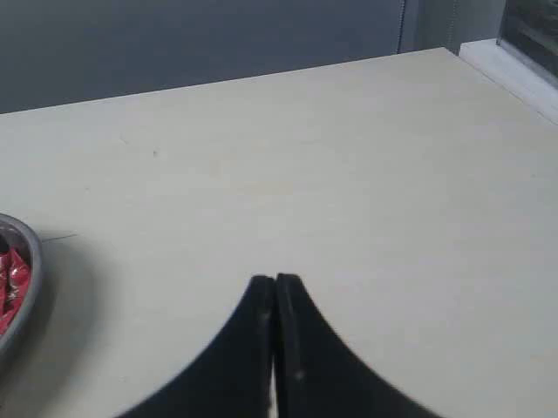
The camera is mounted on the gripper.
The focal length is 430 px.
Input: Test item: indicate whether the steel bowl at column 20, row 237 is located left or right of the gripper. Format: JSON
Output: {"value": "left"}
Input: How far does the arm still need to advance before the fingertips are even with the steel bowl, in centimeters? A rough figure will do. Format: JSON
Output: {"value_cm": 22}
